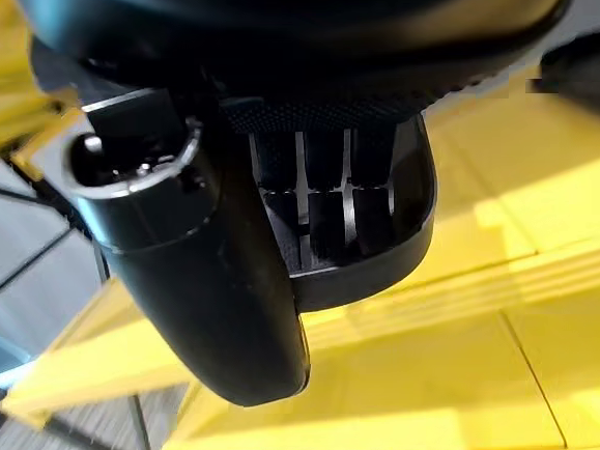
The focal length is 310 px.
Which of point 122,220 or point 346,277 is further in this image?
point 346,277

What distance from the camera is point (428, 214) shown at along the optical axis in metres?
0.093

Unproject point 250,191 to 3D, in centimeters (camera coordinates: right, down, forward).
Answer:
(-1.0, -0.7, 6.2)

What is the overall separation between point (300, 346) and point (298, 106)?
0.057 metres

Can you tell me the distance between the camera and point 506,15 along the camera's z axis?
47 millimetres

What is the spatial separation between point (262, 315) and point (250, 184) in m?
0.027

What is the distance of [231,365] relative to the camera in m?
0.070

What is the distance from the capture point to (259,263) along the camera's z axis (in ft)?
0.202

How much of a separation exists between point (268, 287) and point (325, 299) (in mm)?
23

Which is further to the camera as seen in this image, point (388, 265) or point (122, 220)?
point (388, 265)

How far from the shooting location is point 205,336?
63 mm

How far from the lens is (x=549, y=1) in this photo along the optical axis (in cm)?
4.7

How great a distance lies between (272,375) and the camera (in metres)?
0.076

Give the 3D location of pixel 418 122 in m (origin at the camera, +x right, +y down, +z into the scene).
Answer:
(0.035, -0.031, 0.098)

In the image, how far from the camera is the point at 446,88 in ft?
0.188

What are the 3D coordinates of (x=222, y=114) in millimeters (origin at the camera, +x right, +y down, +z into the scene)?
(-14, -20, 57)

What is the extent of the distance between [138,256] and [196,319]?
0.017 m

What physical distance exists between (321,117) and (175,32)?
0.027 m

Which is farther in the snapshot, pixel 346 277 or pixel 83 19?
pixel 346 277

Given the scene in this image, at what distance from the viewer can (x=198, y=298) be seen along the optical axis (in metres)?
0.058

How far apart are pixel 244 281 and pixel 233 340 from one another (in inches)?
0.62
